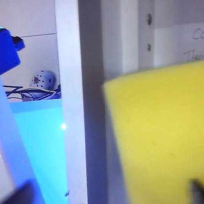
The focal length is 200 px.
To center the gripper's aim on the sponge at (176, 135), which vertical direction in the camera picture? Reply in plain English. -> Go up to aim at the sponge at (176, 135).
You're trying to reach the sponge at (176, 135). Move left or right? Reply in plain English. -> Right, that's it.
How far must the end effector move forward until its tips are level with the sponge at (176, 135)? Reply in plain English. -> The sponge at (176, 135) is 0.013 m ahead.
